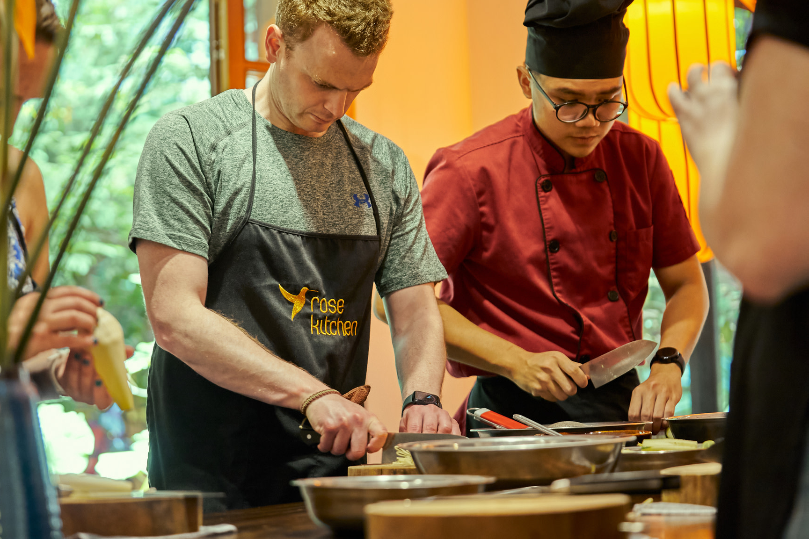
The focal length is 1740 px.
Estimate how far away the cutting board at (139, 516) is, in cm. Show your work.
Edge pixels: (61, 519), (202, 510)
Physical size ~ 17.3 cm
Size in pixels = sqrt((202 - 61)**2 + (519 - 510)**2) = 141 px
Distance = focal length * physical size / size in pixels = 1740 * 17.3 / 141 = 213.5 cm
